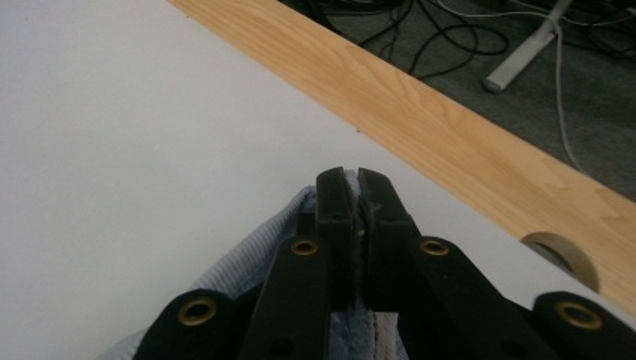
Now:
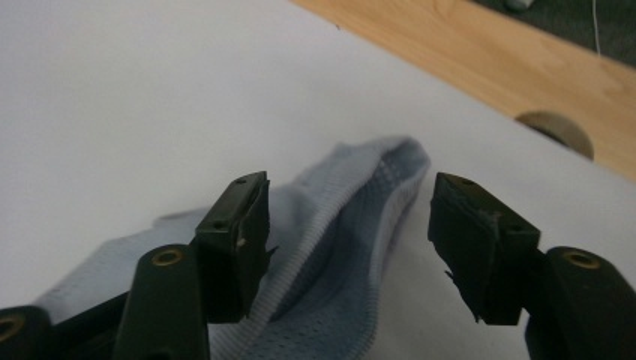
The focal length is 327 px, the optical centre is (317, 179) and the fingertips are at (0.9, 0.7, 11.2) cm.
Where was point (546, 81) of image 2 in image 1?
[550, 202]
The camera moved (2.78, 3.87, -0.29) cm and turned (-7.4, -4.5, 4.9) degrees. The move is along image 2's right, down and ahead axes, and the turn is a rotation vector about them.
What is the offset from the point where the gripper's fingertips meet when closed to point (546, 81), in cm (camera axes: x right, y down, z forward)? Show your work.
Same point in image 1: (550, 202)
Lens distortion: small
Without the rotation = (550, 202) rotated by (7.4, 4.5, -4.9) degrees = (591, 137)
Parallax in y = 137 - 81 = 56 px
Pixels from centre = 137 - 179 = -42 px
Depth = (focal length · move down - pixels from centre · move ahead) / parallax = (327 · 3.87 - (-42) · (-0.29)) / 56 = (1265.49 - 12.18) / 56 = 1253.31 / 56 = 22.4 cm
Right of the camera ≈ 15.8 cm
Down from the camera ≈ -6.8 cm
Offset = (right, down, depth) - fingertips = (15.8, -6.8, 22.4) - (0.9, 0.7, 11.2) = (14.9, -7.5, 11.2) cm
Between the fingers? no
